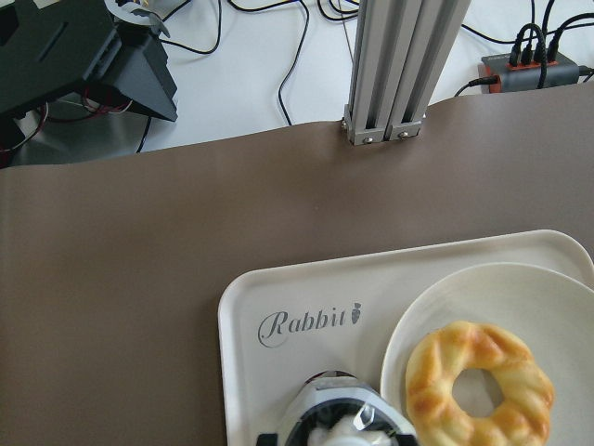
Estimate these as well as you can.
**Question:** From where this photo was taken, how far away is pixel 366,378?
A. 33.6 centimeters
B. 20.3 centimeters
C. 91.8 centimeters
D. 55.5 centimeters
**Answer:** A

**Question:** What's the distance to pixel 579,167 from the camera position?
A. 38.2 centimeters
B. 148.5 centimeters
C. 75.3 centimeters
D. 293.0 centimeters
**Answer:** A

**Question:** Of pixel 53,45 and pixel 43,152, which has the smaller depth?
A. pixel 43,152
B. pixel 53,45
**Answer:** B

